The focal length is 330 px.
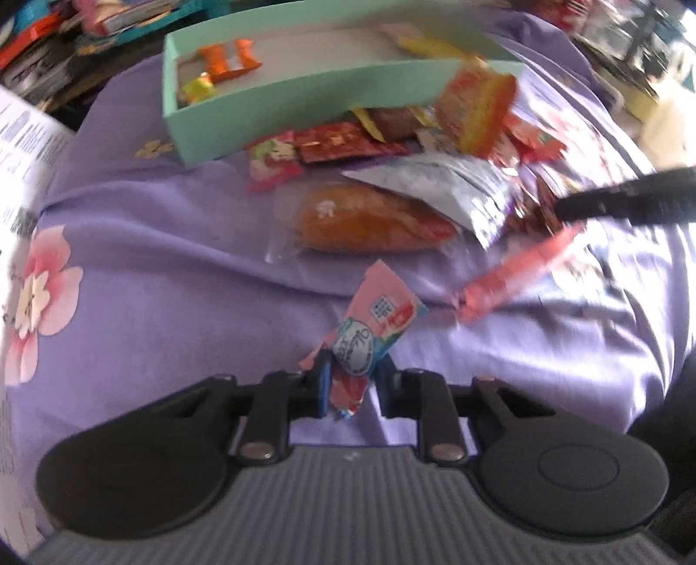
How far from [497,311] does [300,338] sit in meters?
0.13

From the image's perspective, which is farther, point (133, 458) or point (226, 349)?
point (226, 349)

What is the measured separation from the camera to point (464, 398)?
0.293 feet

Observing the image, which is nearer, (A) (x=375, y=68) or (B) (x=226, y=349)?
(B) (x=226, y=349)

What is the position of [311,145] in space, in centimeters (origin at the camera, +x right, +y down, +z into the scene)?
(-3.2, -10.6, 23.9)

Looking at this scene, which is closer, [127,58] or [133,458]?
[133,458]

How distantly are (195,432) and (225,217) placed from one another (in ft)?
0.59

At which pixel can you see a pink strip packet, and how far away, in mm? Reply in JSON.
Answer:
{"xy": [518, 271], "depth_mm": 196}

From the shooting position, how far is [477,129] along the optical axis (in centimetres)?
20.4

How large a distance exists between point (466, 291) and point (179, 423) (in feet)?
0.55

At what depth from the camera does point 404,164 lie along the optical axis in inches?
7.99

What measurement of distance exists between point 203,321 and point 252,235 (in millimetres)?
66

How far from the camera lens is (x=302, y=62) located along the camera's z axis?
32.1 cm

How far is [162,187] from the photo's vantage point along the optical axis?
22.5cm

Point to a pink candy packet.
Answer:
(374, 326)

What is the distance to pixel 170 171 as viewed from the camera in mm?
237

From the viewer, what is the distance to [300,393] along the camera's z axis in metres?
0.09

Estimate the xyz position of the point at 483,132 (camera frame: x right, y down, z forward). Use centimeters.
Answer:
(9.5, -10.7, 20.2)

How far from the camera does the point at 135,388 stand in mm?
159
